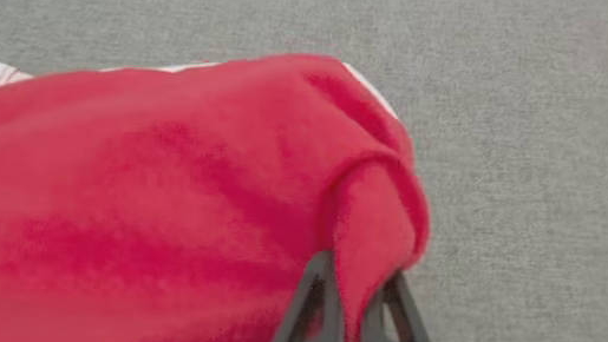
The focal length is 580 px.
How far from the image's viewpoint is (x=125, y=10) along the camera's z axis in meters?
0.231

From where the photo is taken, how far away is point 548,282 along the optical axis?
17.1cm

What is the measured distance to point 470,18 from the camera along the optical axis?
24.4 centimetres

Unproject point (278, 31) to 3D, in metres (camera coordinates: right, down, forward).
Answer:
(-0.010, -0.053, 0.229)

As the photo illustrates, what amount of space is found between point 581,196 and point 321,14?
0.122 metres

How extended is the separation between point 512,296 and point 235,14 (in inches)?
5.82

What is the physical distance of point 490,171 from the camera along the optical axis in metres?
0.194

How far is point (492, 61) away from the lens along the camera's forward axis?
0.228m

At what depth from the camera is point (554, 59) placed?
23.2 cm

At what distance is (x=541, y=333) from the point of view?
0.527ft

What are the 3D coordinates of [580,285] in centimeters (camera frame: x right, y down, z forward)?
(8.6, 3.6, 17.0)

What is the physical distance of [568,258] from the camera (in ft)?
0.578

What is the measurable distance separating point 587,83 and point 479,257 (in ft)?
0.329

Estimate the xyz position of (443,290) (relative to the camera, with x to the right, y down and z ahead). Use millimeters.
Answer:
(41, 35, 166)

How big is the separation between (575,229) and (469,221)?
3.7cm

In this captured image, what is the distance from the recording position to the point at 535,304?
0.166 m
